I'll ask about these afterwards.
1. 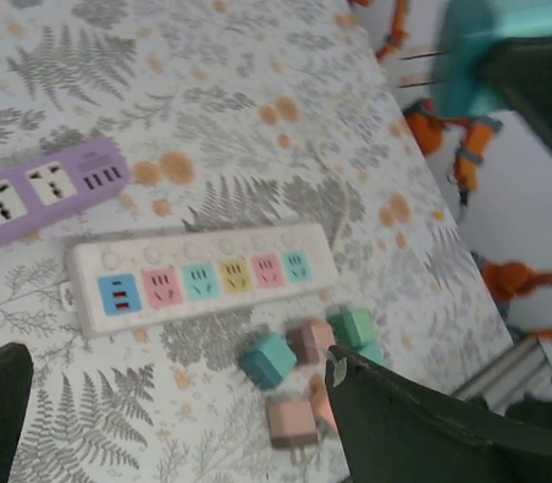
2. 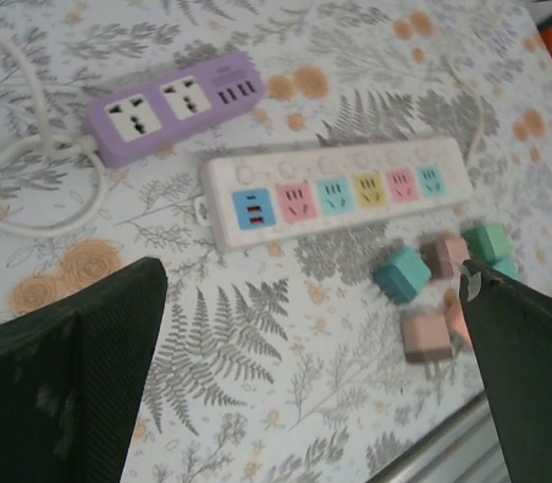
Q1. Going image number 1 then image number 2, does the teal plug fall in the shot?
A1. no

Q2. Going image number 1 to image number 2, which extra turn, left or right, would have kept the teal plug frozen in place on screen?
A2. right

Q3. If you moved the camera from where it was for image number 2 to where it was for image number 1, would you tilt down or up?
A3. up

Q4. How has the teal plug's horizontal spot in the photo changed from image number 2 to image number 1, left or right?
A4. left

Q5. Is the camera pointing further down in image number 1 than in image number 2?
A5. no

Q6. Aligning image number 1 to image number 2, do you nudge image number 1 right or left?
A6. right

